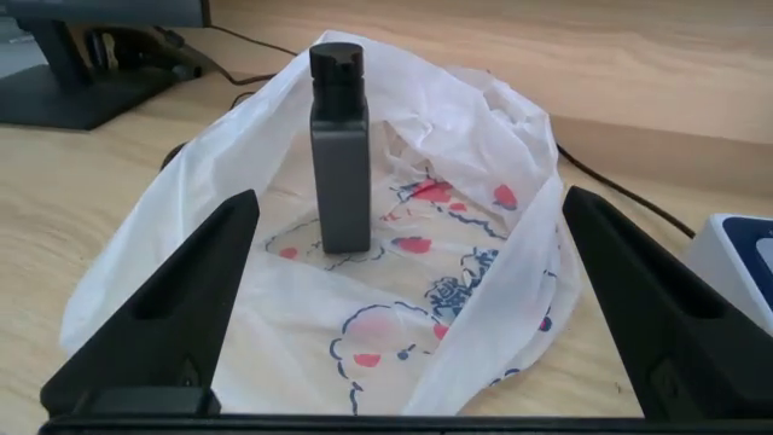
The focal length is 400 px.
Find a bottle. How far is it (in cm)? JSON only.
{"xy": [341, 157], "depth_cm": 24.4}
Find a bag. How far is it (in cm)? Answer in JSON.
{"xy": [495, 133], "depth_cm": 34.5}
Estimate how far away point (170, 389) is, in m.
0.061
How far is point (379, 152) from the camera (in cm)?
39.3
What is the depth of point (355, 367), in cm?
20.2
